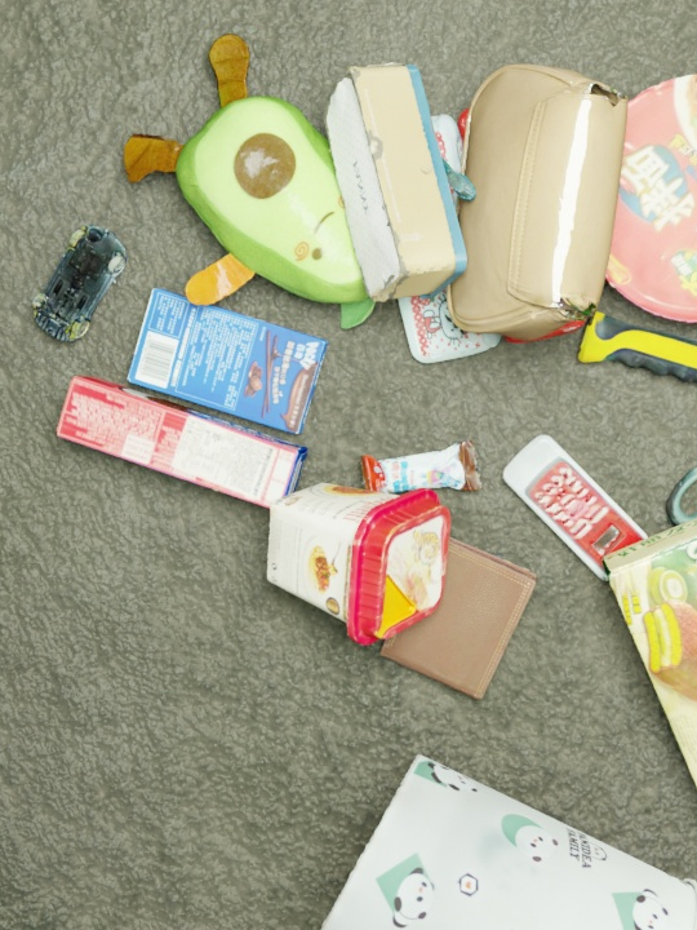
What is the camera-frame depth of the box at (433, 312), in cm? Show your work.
Opposite edges: (436, 114), (551, 336)
Physical span parallel to the image plane: about 20.9 cm
Span in pixels = sqrt((551 - 436)^2 + (336 - 114)^2) = 250 px
Focal length: about 1180 px
Distance = focal length * physical span / span in pixels = 1180 * 20.9 / 250 = 98.6 cm
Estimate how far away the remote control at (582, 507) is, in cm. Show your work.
Opposite edges: (520, 450), (618, 549)
Physical span parallel to the image plane: about 12.0 cm
Span in pixels = sqrt((618 - 520)^2 + (549 - 450)^2) = 139 px
Distance = focal length * physical span / span in pixels = 1180 * 12.0 / 139 = 101.9 cm
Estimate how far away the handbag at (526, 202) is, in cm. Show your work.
Opposite edges: (554, 68), (517, 339)
Physical span parallel to the image plane: about 20.8 cm
Span in pixels = sqrt((554 - 517)^2 + (339 - 68)^2) = 274 px
Distance = focal length * physical span / span in pixels = 1180 * 20.8 / 274 = 89.6 cm
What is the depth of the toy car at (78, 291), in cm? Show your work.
Opposite edges: (111, 231), (49, 335)
Physical span parallel to the image plane: about 10.5 cm
Span in pixels = sqrt((111 - 49)^2 + (335 - 231)^2) = 121 px
Distance = focal length * physical span / span in pixels = 1180 * 10.5 / 121 = 102.4 cm
